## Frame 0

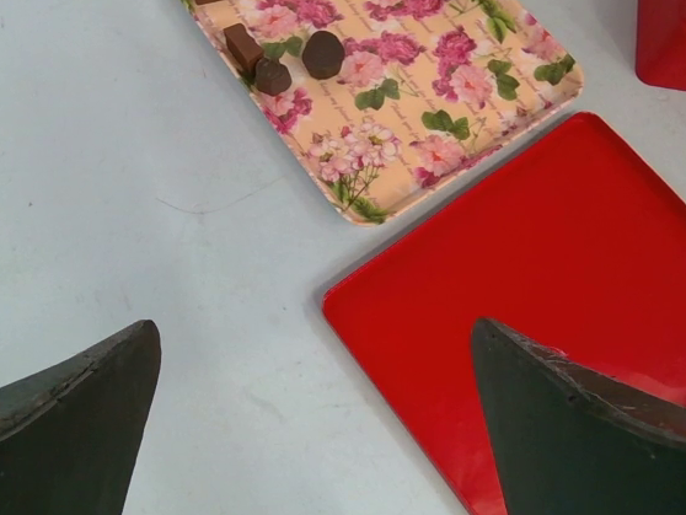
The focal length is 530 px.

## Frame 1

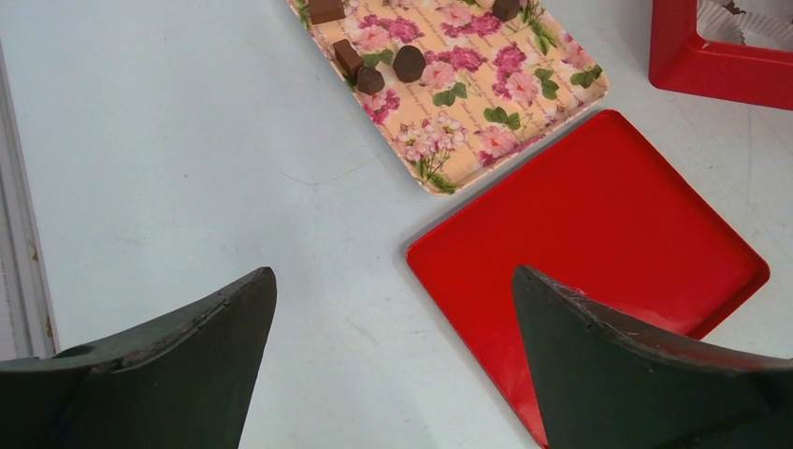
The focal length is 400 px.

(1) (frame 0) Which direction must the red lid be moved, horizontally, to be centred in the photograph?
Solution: Left.
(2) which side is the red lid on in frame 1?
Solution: Right.
